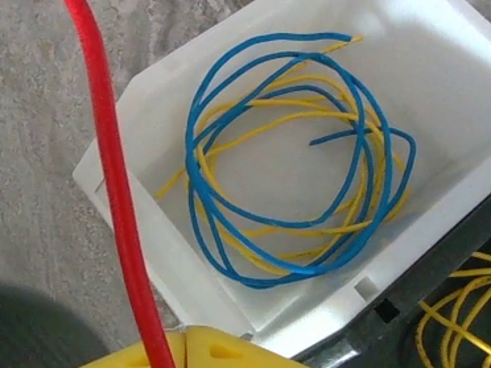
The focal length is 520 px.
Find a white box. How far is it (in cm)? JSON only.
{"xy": [450, 81], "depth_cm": 24.2}
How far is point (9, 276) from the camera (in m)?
0.257
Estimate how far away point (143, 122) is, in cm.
22.2
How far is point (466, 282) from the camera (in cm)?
25.2
